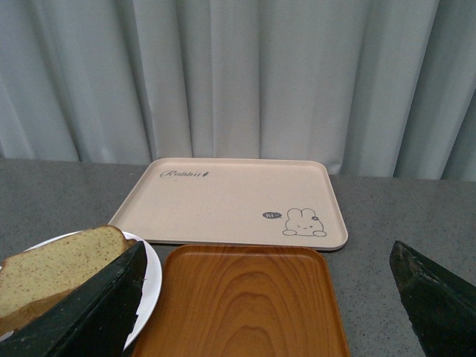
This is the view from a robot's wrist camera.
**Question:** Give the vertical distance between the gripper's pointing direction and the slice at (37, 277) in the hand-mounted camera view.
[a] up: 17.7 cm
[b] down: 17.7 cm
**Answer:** [b]

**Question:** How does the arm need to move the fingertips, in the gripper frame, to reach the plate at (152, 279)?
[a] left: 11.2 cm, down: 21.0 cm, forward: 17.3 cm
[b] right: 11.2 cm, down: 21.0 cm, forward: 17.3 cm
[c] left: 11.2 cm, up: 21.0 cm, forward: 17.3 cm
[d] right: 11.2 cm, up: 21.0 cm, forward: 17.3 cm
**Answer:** [a]

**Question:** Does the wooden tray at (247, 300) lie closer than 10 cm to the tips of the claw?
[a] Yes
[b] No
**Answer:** [b]

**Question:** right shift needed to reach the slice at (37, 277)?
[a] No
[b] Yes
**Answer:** [a]

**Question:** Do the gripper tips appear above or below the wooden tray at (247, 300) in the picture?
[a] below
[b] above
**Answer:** [b]

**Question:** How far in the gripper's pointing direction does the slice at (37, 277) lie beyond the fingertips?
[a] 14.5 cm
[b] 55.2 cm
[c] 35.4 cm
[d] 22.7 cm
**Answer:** [a]

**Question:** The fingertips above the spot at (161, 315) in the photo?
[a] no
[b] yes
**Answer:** [b]

